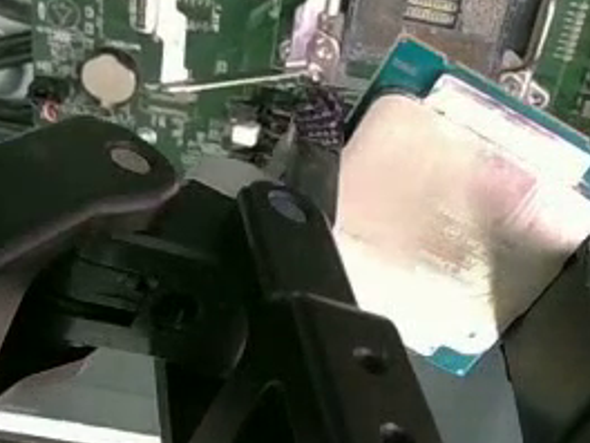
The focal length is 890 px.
Seen from the camera, of the spot at pixel [457, 258] and the spot at pixel [313, 376] the further one is the spot at pixel [457, 258].
The camera sees the spot at pixel [423, 350] at a depth of 16.0 cm.
The distance between the lens and the spot at pixel [52, 135] is 10.4 cm.
